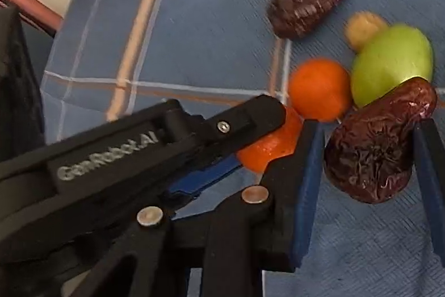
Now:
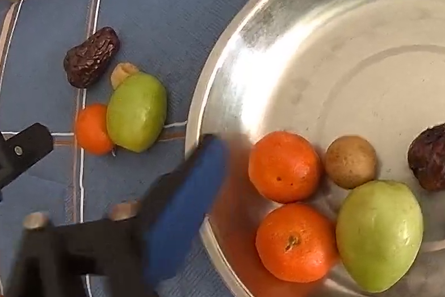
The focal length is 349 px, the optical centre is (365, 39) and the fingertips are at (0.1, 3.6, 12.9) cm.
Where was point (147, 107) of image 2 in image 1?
[420, 66]
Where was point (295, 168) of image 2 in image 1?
out of view
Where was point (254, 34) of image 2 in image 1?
out of view
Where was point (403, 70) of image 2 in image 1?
out of view
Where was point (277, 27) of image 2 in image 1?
out of view
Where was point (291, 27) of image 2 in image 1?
out of view
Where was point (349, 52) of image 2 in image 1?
out of view
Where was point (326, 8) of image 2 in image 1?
out of view
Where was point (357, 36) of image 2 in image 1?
out of view
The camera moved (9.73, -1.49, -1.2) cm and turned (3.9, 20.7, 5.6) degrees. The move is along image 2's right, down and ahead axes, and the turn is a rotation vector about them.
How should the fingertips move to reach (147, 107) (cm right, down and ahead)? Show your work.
Same point in image 1: (420, 66)
Lens distortion: too large to triangulate
Estimated depth ≈ 17.6 cm
Right of the camera ≈ -13.0 cm
Down from the camera ≈ 4.0 cm
From the fingertips = (right, down, depth) - fingertips = (-13.0, 4.0, 17.6) - (0.1, 3.6, 12.9) = (-13.1, 0.4, 4.7) cm
Between the fingers? no
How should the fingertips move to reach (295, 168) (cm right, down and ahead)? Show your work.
Same point in image 1: out of view, so can't triangulate
Estimated depth ≈ 15.1 cm
Right of the camera ≈ -3.2 cm
Down from the camera ≈ 6.0 cm
From the fingertips = (right, down, depth) - fingertips = (-3.2, 6.0, 15.1) - (0.1, 3.6, 12.9) = (-3.3, 2.4, 2.2) cm
Between the fingers? no
